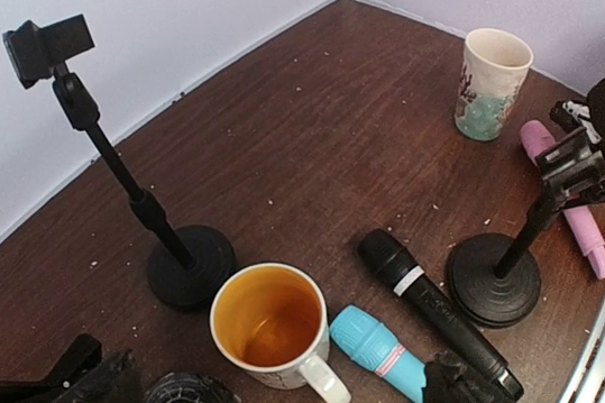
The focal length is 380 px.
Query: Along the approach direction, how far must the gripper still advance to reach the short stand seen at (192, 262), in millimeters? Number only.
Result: 277
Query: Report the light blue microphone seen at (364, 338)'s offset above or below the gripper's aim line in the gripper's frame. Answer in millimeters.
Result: down 176
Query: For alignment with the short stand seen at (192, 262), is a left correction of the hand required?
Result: yes
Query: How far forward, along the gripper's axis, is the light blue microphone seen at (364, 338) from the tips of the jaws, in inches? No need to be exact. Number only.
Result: 7
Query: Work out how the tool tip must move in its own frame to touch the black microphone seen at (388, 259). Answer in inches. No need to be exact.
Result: right 4, then down 5, then forward 9
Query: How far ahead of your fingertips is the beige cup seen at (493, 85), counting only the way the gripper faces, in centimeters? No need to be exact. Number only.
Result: 36
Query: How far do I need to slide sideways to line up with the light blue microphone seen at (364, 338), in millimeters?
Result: right 73
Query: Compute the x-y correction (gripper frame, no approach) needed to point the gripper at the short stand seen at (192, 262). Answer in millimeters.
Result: left 104, then down 172
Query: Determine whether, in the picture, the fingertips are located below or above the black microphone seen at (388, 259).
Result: below
